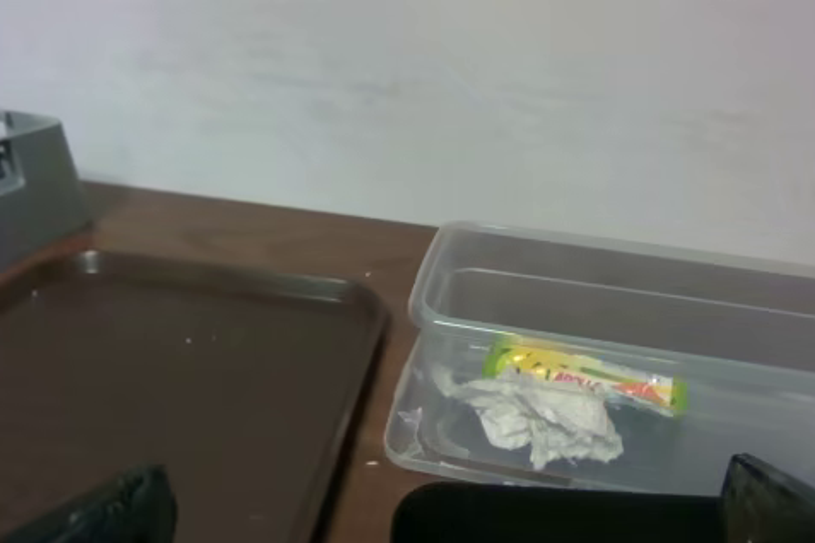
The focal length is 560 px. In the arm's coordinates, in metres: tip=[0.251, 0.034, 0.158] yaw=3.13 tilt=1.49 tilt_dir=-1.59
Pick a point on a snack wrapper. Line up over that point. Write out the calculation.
Snack wrapper: pixel (651, 391)
Spot straight below the gripper: below the picture
Gap right in the picture ≈ 0.148 m
Gap up in the picture ≈ 0.225 m
Picture right, in the arm's axes = (cos(yaw), sin(yaw)) = (cos(3.13), sin(3.13)) = (-1.000, 0.012)
Picture up, in the arm's axes = (-sin(yaw), cos(yaw)) = (-0.012, -1.000)
Move = gap right × picture right + gap up × picture up = 0.148 × (-1.000, 0.012) + 0.225 × (-0.012, -1.000) = (-0.151, -0.223) m
Goal = tip + move = (0.251, 0.034) + (-0.151, -0.223) = (0.100, -0.189) m
Length of the move = √((-0.151)² + (-0.223)²) = 0.269 m
Lined up already (within 0.02 m)? 0.269 ≥ 0.02, so no
